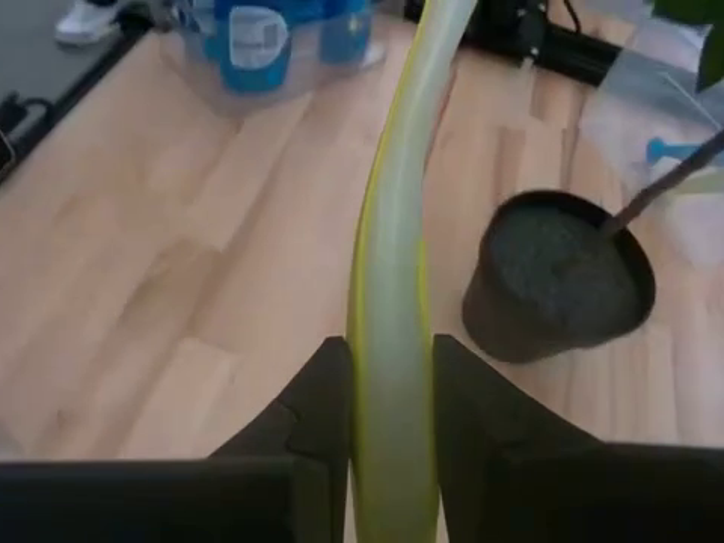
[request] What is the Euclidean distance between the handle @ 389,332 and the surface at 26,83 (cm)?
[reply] My estimate is 51.8 cm.
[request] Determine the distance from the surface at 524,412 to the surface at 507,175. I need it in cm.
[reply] approx 47.7 cm
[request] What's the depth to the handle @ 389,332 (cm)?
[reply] 9.6 cm, roughly.
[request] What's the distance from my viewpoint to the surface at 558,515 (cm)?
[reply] It's about 4.9 cm away.
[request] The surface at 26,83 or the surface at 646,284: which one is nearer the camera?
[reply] The surface at 646,284 is closer.
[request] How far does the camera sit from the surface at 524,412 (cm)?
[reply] Close to 7.0 cm.
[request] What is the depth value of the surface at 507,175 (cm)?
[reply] 51.5 cm, roughly.
